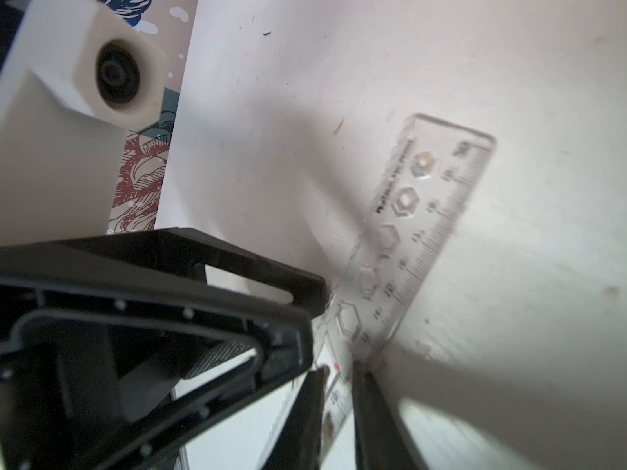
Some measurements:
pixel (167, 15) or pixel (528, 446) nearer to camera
pixel (528, 446)
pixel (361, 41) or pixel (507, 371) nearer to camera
pixel (507, 371)
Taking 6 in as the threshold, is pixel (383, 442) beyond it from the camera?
no
